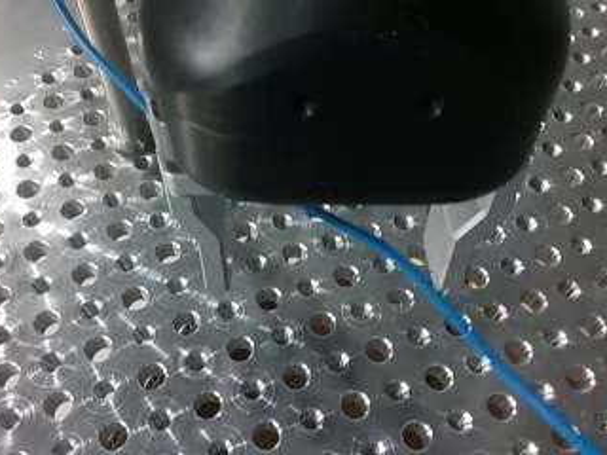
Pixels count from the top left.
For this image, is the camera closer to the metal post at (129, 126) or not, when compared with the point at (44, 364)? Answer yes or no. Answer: no
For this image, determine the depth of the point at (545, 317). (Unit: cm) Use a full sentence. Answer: The z-distance from the camera to the point at (545, 317) is 19.5 cm.
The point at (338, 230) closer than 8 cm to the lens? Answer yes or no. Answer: no
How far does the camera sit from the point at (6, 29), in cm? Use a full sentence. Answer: The distance from the camera to the point at (6, 29) is 26.1 cm.
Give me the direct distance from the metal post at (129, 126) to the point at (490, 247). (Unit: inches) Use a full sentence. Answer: The distance from the metal post at (129, 126) to the point at (490, 247) is 5.5 in.
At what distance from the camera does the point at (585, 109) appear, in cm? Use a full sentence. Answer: The point at (585, 109) lies at roughly 25.0 cm from the camera.
